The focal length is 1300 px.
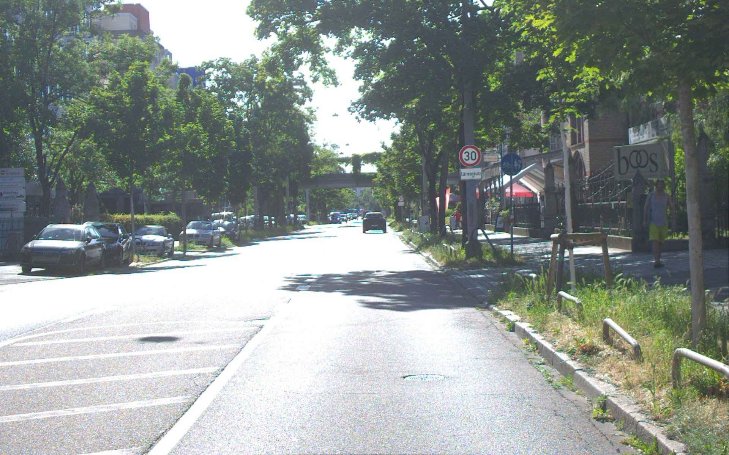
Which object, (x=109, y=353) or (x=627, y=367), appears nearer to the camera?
(x=627, y=367)

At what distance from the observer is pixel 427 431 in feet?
28.2

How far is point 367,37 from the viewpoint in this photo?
42314mm

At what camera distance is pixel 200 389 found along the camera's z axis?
34.3ft

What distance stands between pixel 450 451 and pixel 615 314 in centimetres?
605

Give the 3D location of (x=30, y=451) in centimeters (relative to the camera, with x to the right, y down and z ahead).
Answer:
(-201, 138, 789)

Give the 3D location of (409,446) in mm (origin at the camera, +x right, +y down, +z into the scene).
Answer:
(301, 1393, 8153)

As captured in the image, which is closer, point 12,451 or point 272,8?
point 12,451

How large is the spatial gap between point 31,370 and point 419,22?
22.4 metres

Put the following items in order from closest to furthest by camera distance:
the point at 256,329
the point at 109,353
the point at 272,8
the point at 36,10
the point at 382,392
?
1. the point at 382,392
2. the point at 109,353
3. the point at 256,329
4. the point at 272,8
5. the point at 36,10

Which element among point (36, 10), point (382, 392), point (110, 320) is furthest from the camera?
point (36, 10)

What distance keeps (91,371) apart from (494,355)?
3943 millimetres

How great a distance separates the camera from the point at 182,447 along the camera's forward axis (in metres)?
8.06

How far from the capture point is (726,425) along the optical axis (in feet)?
25.5

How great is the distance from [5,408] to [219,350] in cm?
407

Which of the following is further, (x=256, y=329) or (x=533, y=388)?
(x=256, y=329)

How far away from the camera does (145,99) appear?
1955 inches

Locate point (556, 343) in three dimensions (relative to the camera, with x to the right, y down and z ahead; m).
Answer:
(1.95, 1.20, 13.03)

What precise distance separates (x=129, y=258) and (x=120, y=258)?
8.22 ft

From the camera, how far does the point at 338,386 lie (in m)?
10.7

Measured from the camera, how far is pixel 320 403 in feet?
32.3

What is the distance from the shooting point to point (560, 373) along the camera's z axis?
11.7 m

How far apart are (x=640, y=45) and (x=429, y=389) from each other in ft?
10.9
